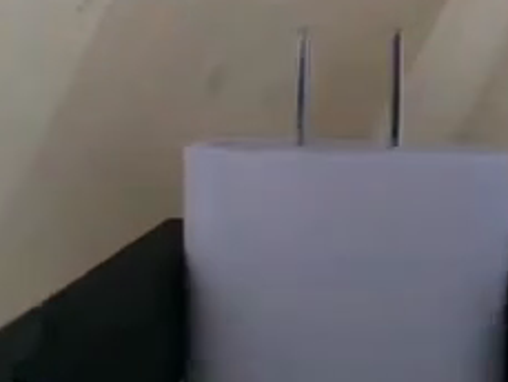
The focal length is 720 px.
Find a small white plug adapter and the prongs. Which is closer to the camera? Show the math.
Small white plug adapter: at (347, 276), depth ≈ 8.6 cm
Prongs: at (395, 94), depth ≈ 10.7 cm
Depths: 8.6 < 10.7
Closer: small white plug adapter
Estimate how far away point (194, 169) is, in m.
0.088
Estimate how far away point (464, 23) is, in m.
0.107
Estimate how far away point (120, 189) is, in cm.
11.4
